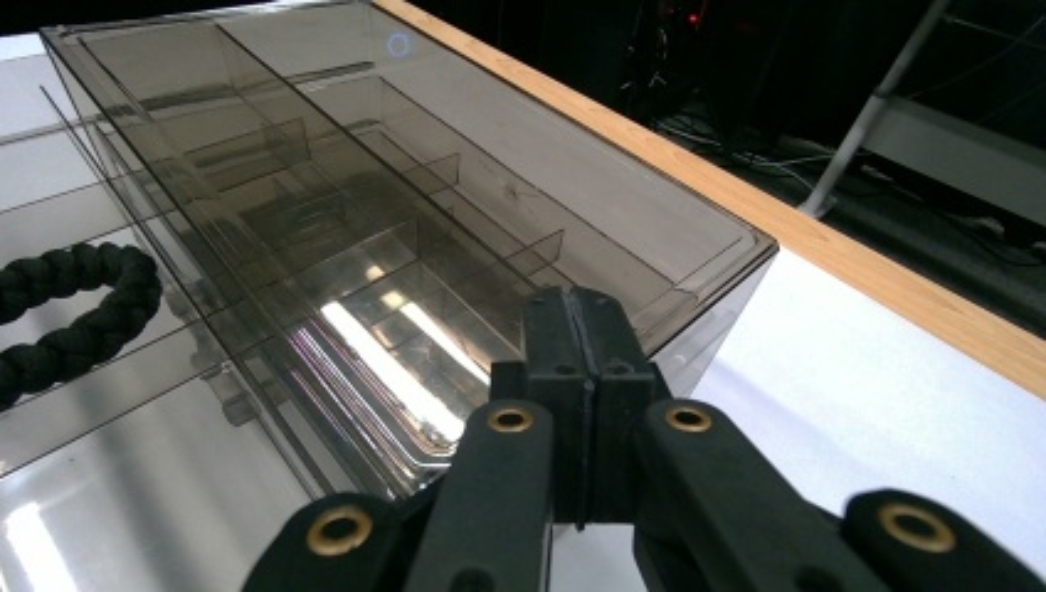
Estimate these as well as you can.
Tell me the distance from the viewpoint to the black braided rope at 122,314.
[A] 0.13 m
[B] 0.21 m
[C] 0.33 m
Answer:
[A] 0.13 m
